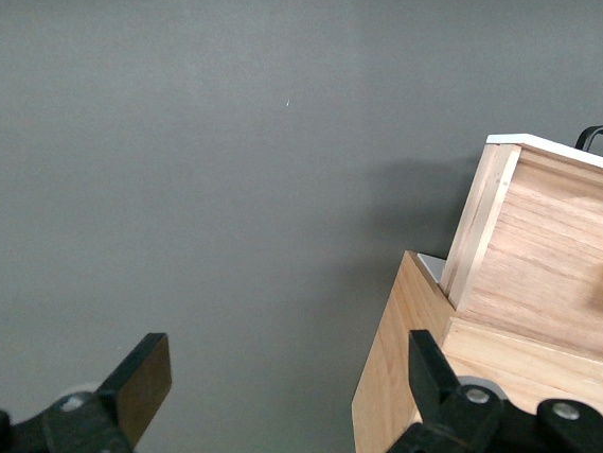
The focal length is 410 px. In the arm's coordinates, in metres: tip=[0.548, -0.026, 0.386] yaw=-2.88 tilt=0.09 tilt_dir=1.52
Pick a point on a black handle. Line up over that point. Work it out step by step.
Black handle: pixel (585, 139)
Going straight down, the gripper lands at: (317, 198)
Error right in the picture ≈ 0.263 m
Error up in the picture ≈ 0.078 m
Picture right, in the arm's axes = (cos(yaw), sin(yaw)) = (cos(-2.88), sin(-2.88)) = (-0.966, -0.259)
Picture up, in the arm's axes = (-sin(yaw), cos(yaw)) = (0.259, -0.966)
Move = error right × picture right + error up × picture up = 0.263 × (-0.966, -0.259) + 0.078 × (0.259, -0.966) = (-0.234, -0.143) m
Goal = tip + move = (0.548, -0.026) + (-0.234, -0.143) = (0.314, -0.169) m
Distance to move = √((-0.234)² + (-0.143)²) = 0.274 m
Lined up before the move (within 0.02 m)? 0.274 ≥ 0.02, so no
